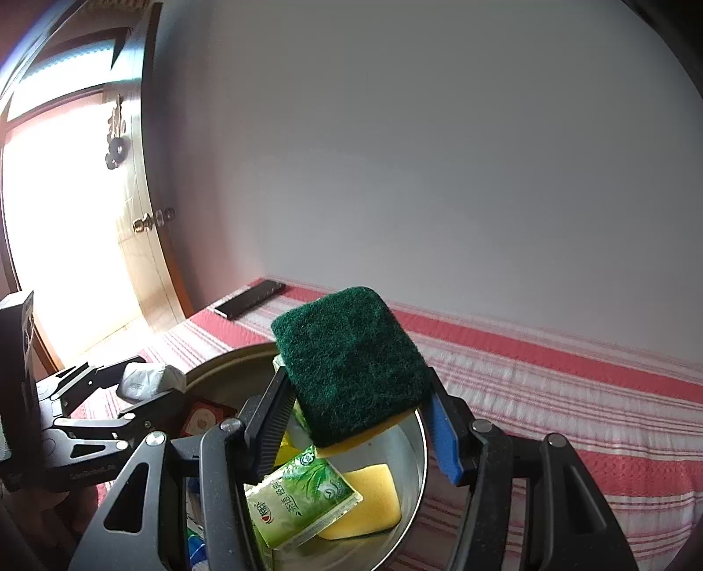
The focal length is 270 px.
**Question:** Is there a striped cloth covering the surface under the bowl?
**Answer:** Yes, a striped cloth covers the surface under the bowl.

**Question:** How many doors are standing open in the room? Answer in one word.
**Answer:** One

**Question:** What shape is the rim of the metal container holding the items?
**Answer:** The rim of the metal container is round.

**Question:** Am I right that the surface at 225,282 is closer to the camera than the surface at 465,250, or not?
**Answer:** No.

